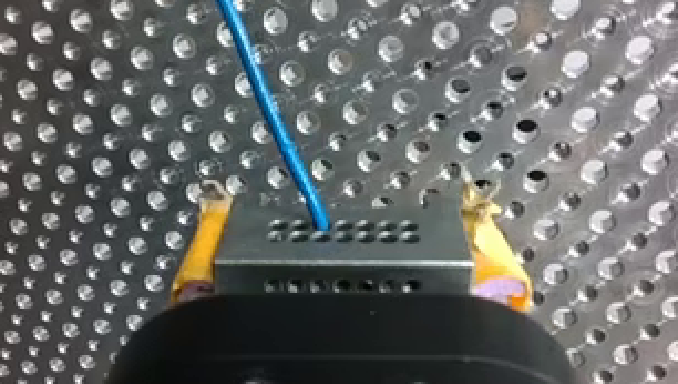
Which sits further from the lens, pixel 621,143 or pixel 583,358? Pixel 583,358.
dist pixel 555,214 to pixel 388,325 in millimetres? 179 millimetres.
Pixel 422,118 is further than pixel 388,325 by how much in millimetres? 162 millimetres.
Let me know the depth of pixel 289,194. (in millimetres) 278 millimetres.
